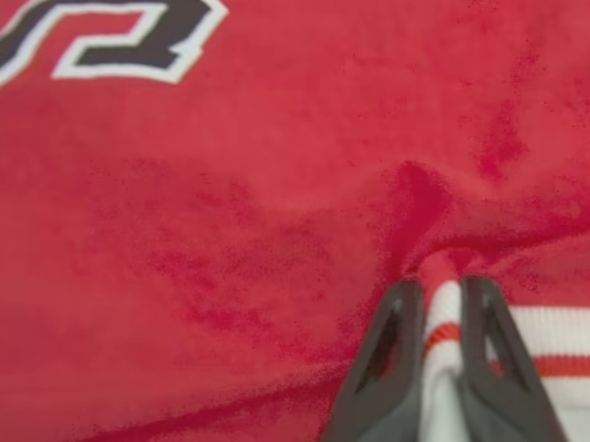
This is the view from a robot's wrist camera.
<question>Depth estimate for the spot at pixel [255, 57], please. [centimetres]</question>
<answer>About 11 centimetres.</answer>
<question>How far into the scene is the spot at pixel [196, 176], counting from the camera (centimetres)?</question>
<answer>About 10 centimetres.</answer>
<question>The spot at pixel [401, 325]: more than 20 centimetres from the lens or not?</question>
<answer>No.</answer>
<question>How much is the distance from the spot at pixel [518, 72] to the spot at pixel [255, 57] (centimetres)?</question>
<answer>About 5 centimetres.</answer>
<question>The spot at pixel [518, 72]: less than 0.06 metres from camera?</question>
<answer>No.</answer>
